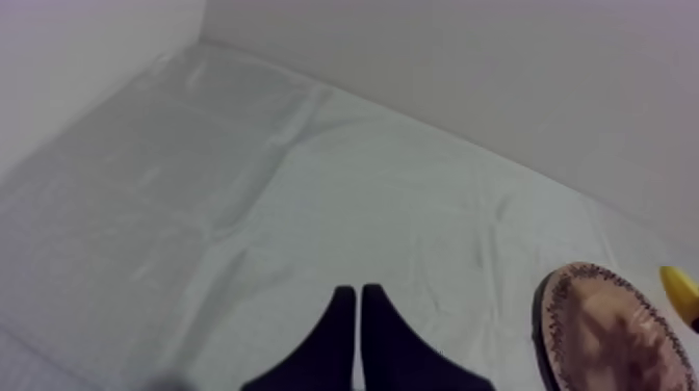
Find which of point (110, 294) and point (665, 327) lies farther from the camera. point (665, 327)
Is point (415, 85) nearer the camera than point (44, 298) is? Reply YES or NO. NO
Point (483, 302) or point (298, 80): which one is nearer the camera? point (483, 302)
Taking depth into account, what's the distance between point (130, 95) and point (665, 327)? 84.0 centimetres
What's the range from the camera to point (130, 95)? 48.3 centimetres
